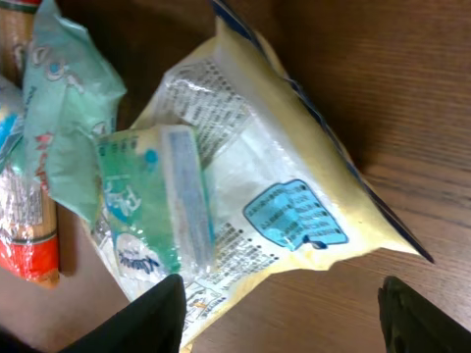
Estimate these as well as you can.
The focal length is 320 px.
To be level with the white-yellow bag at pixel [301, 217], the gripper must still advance 1.8in.
